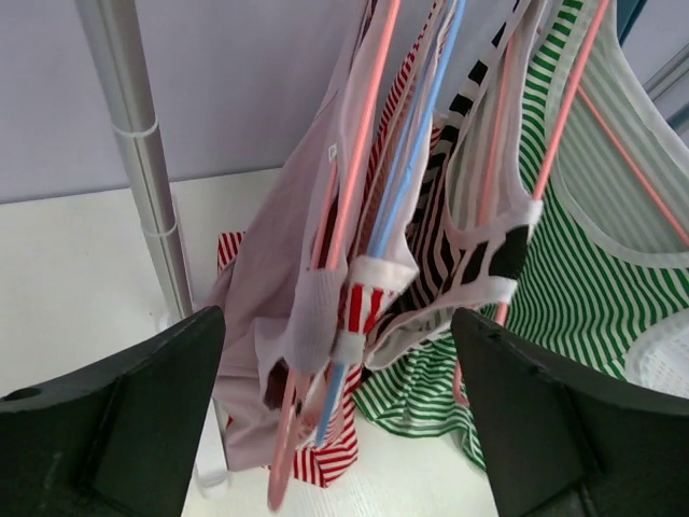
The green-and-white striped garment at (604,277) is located 32.1 cm from the end effector's fingertips.
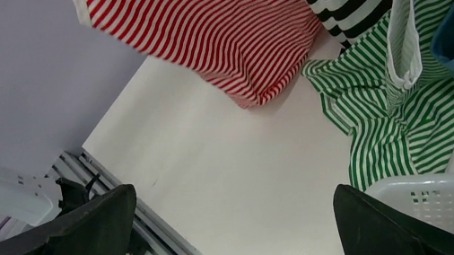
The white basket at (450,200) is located 30.4 cm from the end effector's fingertips.
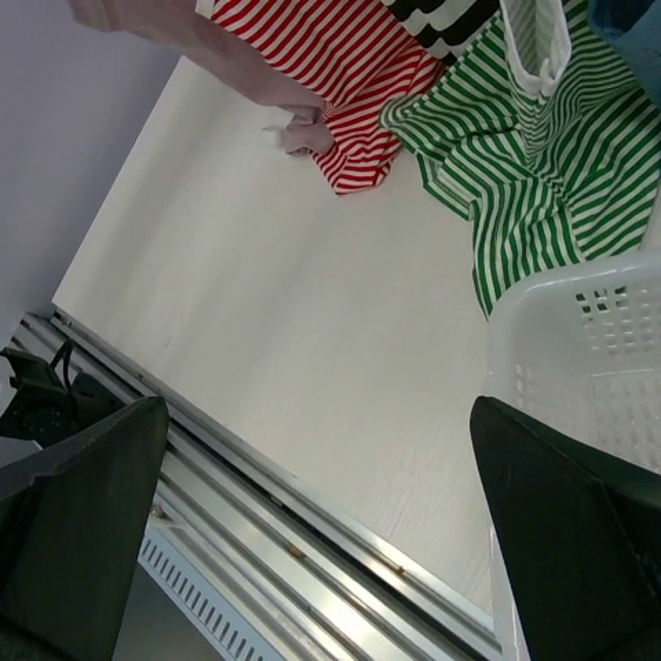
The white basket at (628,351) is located 28.9 cm from the end effector's fingertips.
